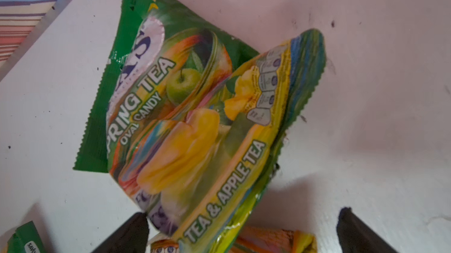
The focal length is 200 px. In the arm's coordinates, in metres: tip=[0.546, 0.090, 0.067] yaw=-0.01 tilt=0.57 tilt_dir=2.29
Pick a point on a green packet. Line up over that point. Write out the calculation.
Green packet: pixel (186, 115)
Where the gripper would land: (236, 222)
Error right in the picture ~ -0.034 m
Error up in the picture ~ 0.046 m
Picture right, in the arm's axes = (cos(yaw), sin(yaw)) = (cos(-0.01), sin(-0.01)) = (1.000, -0.010)
Picture up, in the arm's axes = (-sin(yaw), cos(yaw)) = (0.010, 1.000)
Move = error right * picture right + error up * picture up = -0.034 * (1.000, -0.010) + 0.046 * (0.010, 1.000) = (-0.034, 0.046) m
New position = tip + move = (0.546, 0.090) + (-0.034, 0.046) = (0.512, 0.136) m
Length of the move = sqrt((-0.034)**2 + 0.046**2) = 0.057 m
Lined up before moving (within 0.02 m)? 0.057 >= 0.02, so no
